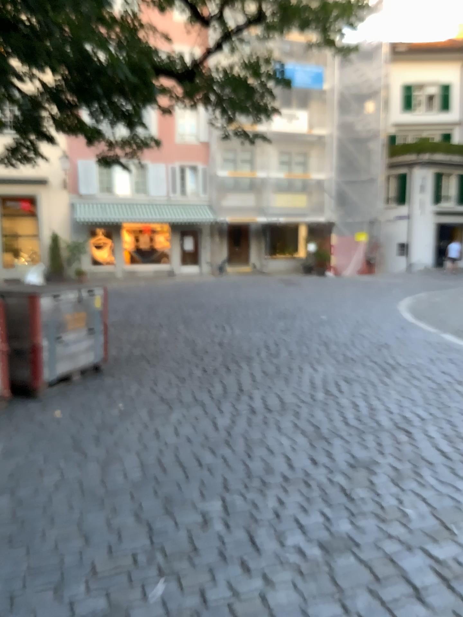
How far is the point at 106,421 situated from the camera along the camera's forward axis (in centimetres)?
420

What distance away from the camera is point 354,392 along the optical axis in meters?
4.98

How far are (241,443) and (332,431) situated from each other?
29.1 inches

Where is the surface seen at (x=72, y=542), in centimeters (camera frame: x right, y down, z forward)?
(-76, 115, 247)

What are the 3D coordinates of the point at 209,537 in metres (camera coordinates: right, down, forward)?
(-0.10, 1.14, 2.50)

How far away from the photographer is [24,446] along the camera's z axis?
3.68m

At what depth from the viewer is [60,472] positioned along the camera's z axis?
326cm

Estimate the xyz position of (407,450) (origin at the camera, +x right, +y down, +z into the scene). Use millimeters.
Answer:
(1217, 1025, 3557)

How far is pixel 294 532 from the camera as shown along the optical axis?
99.6 inches

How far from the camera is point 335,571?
2223mm

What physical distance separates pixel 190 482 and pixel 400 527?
1.22 m

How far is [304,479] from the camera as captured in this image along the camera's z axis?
313 centimetres

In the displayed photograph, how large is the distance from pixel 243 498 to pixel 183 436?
1.09 m

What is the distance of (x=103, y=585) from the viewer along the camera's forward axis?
7.05 feet

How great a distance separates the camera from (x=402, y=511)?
2730 millimetres
